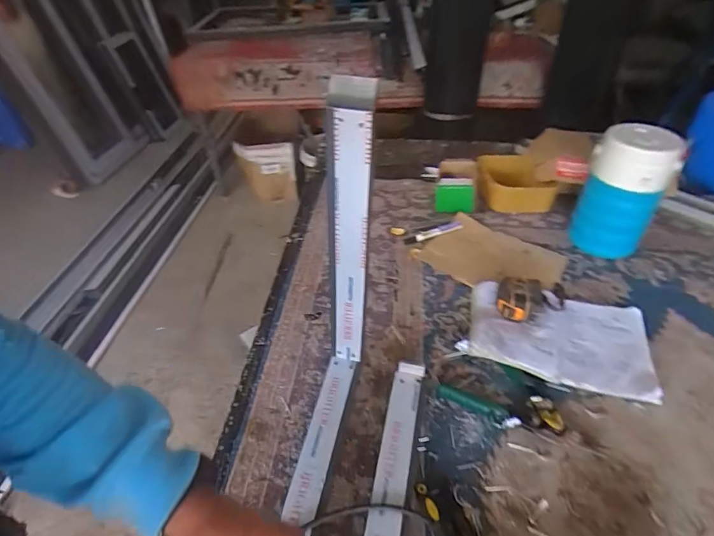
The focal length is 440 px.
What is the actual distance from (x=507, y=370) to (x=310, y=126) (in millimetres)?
2009

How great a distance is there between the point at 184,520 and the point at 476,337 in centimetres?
50.8

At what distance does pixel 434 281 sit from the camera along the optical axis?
873 millimetres

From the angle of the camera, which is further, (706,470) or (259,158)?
(259,158)

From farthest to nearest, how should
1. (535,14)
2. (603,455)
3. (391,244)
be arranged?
(535,14)
(391,244)
(603,455)

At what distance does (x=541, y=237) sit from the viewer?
97.2cm

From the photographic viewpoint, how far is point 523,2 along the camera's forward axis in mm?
2204

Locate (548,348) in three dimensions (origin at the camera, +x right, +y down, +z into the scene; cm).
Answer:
(31.9, 13.4, 72.6)

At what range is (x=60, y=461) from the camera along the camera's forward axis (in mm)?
344

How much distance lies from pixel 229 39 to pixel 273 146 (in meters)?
0.522

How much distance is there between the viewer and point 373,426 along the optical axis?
0.642m

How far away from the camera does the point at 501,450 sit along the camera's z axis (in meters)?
0.608

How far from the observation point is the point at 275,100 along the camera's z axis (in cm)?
203.5

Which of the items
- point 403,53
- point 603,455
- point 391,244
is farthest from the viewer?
point 403,53

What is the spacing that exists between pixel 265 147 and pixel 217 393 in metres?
1.276

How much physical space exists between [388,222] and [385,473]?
58.0cm

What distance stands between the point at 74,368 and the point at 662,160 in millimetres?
937

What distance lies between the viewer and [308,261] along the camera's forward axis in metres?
0.927

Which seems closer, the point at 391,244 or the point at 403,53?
the point at 391,244

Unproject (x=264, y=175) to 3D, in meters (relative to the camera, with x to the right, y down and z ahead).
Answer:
(-0.502, -0.502, 2.362)

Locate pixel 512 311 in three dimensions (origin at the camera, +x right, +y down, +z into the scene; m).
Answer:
(0.271, 0.076, 0.760)

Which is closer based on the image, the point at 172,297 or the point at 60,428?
the point at 60,428

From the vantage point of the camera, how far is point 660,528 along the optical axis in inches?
21.00
